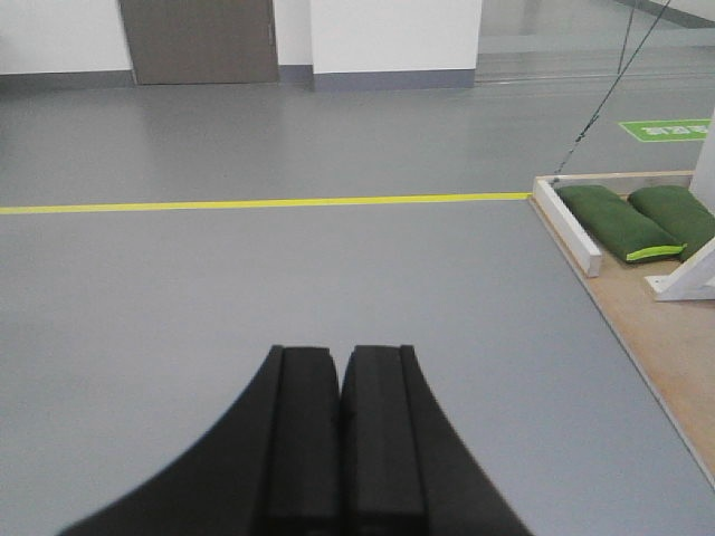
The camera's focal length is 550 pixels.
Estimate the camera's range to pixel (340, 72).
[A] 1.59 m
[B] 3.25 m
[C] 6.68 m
B
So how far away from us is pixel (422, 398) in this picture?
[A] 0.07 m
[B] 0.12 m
B
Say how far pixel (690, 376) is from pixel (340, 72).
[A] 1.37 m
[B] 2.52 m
B
